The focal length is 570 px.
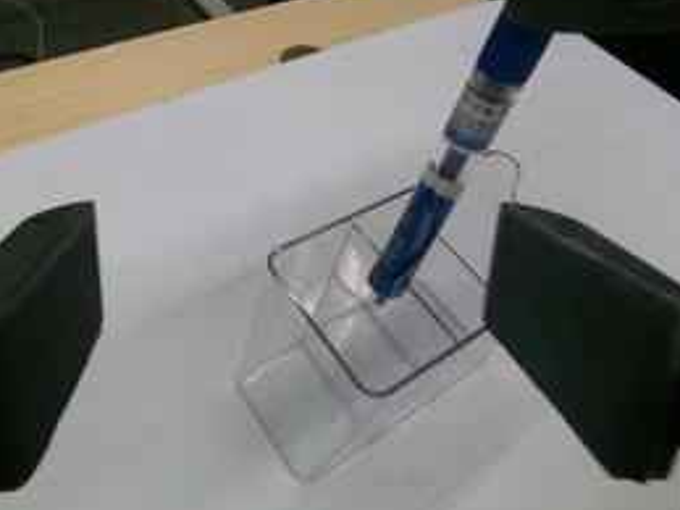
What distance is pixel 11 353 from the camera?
67mm

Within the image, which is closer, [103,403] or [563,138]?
[103,403]

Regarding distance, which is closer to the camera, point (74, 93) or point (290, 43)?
point (74, 93)

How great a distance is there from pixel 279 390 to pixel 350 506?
2.60 inches

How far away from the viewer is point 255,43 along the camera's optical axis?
1.537 feet

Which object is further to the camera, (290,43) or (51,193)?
(290,43)

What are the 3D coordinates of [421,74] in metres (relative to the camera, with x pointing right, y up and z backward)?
(0.063, 0.142, -0.458)

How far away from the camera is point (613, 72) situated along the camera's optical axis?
1.751 ft

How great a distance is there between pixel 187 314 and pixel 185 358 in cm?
2.5

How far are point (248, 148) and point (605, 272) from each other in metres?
0.30

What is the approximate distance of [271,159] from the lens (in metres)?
0.36

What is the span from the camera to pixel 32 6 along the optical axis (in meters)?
1.38

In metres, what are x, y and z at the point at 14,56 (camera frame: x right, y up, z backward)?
(-0.786, 0.481, -1.264)

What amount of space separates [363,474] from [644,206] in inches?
11.54

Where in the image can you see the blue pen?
(437, 180)

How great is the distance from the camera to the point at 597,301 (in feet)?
0.29

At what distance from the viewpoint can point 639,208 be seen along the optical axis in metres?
0.43

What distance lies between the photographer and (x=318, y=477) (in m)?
0.25
